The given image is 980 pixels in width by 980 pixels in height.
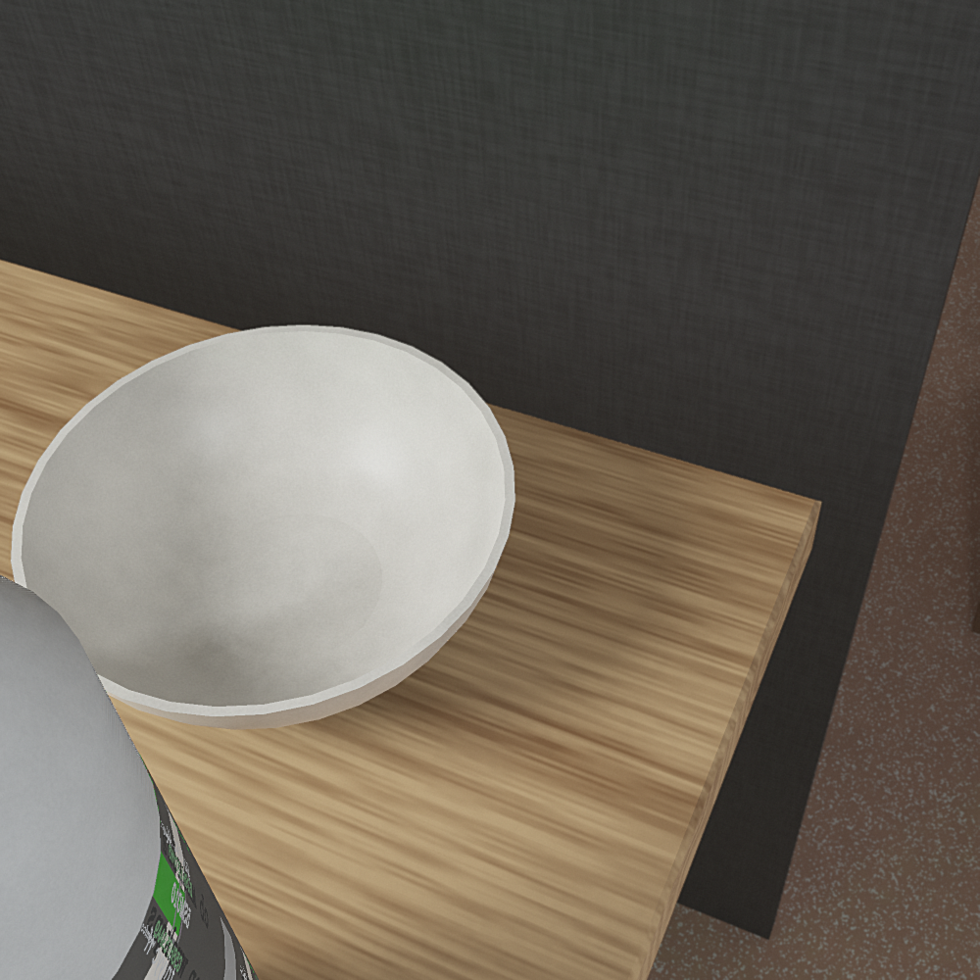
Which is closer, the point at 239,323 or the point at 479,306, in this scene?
the point at 479,306

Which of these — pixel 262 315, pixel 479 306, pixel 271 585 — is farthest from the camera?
pixel 262 315

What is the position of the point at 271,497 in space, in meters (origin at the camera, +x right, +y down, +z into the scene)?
(-0.076, 0.003, 0.458)

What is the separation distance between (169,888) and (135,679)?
178 mm

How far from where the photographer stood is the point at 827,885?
1.322 metres

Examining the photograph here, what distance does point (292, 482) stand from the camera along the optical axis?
1.507ft

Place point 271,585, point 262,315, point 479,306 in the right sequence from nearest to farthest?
point 271,585 < point 479,306 < point 262,315

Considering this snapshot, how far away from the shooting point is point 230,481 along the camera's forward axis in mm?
457

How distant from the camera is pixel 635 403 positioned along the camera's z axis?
80.9 cm

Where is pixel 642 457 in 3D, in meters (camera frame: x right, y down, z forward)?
(0.054, -0.012, 0.467)

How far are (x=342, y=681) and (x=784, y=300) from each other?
1.289ft

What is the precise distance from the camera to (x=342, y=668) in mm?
410

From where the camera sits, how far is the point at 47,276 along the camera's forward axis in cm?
55.0

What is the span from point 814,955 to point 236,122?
0.956 meters

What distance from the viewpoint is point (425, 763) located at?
393 mm

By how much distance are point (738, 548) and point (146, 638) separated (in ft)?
0.638

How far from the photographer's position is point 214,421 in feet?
1.492

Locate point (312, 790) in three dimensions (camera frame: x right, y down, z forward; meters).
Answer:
(-0.053, 0.089, 0.389)

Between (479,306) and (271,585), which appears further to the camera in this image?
(479,306)

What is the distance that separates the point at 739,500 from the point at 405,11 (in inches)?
13.93

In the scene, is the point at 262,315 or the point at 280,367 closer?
the point at 280,367

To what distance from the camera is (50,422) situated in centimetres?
49.4

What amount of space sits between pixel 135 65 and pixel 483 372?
28.0cm
